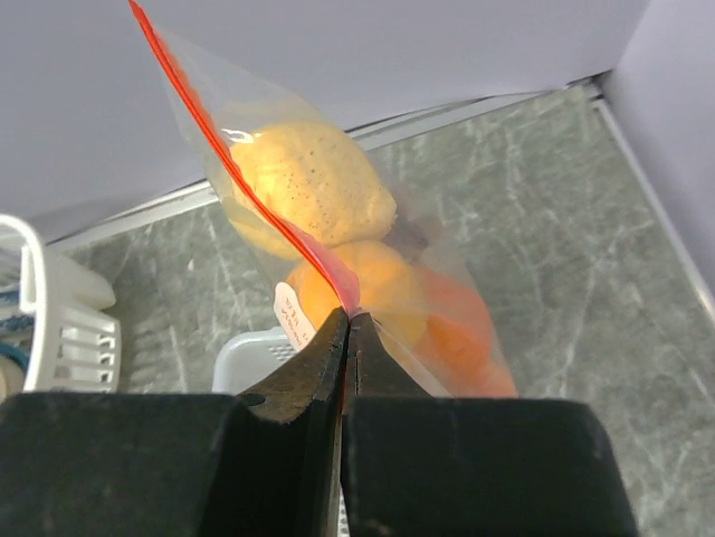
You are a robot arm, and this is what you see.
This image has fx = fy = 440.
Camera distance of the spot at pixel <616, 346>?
50.0 cm

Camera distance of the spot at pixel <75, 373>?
50.5 cm

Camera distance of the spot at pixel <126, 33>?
41.0 cm

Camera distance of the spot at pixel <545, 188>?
57.1 cm

